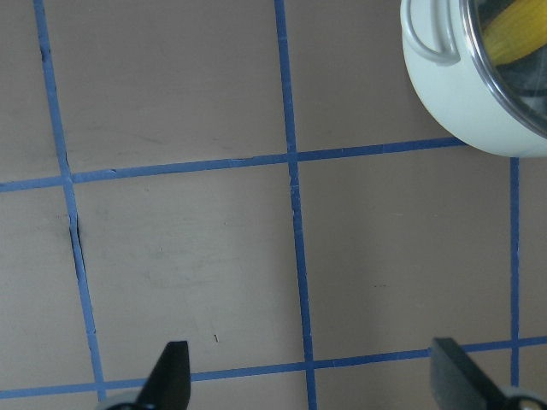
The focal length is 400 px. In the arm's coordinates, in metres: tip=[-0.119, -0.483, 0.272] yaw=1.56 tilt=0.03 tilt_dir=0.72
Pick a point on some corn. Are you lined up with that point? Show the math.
Corn: at (517, 32)
Where the gripper would land: (283, 227)
Offset right in the picture ≈ 0.195 m
Offset up in the picture ≈ 0.181 m
Picture right, in the arm's axes = (cos(yaw), sin(yaw)) = (cos(1.56), sin(1.56)) = (0.011, 1.000)
Picture up, in the arm's axes = (-sin(yaw), cos(yaw)) = (-1.000, 0.011)
Move = offset right × picture right + offset up × picture up = 0.195 × (0.011, 1.000) + 0.181 × (-1.000, 0.011) = (-0.179, 0.197) m
New position = tip + move = (-0.119, -0.483) + (-0.179, 0.197) = (-0.298, -0.286) m
Length of the move = √((-0.179)² + 0.197²) = 0.266 m
Lined up (within 0.02 m)? 0.266 ≥ 0.02, so no
